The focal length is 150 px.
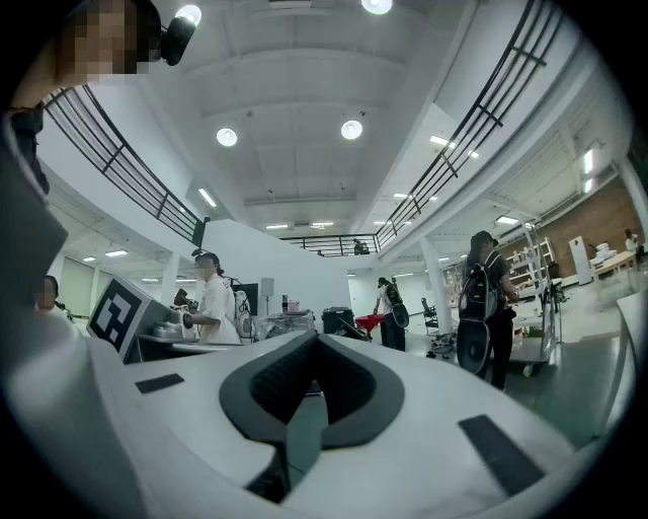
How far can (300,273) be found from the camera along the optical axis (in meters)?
3.523

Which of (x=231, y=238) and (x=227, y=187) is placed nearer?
(x=231, y=238)

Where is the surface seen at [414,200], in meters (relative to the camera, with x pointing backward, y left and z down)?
(-3.375, -2.398, -1.475)

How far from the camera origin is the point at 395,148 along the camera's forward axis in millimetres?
3471

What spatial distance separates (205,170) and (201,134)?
1203 mm

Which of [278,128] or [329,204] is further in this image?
[329,204]

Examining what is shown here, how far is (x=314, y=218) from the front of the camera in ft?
26.008

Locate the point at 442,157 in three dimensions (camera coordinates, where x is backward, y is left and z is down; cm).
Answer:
(-238.4, -262.2, -214.7)

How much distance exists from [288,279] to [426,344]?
11.125 feet

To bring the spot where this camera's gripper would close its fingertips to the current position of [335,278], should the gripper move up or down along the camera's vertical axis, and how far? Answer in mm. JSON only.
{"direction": "down", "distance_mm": 413}

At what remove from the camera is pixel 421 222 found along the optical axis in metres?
3.040

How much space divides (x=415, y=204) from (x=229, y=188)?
649.9cm

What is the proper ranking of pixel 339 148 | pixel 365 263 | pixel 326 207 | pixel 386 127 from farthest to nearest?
pixel 326 207
pixel 365 263
pixel 339 148
pixel 386 127

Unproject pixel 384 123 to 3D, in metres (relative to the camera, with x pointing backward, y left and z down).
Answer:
(-3.324, -1.836, -3.847)

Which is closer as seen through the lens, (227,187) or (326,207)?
(227,187)

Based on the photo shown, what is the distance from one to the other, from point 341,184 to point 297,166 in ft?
6.450

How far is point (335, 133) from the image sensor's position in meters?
3.898

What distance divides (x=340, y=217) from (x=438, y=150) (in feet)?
17.430

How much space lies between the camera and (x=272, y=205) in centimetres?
670.4

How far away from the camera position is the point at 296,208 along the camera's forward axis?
23.152 ft

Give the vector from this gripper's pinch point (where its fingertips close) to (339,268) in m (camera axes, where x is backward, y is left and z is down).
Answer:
(-3.595, -0.496, 0.179)

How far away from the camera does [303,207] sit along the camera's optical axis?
7.002 m

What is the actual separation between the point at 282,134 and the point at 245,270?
4.134 m

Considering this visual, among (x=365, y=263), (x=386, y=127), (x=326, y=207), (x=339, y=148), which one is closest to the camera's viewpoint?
(x=386, y=127)

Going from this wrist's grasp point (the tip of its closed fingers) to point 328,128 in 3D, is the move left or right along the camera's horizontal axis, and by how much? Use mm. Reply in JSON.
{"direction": "right", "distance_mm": 274}

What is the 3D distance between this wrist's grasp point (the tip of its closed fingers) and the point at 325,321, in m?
2.653

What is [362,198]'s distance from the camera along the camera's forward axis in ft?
19.865
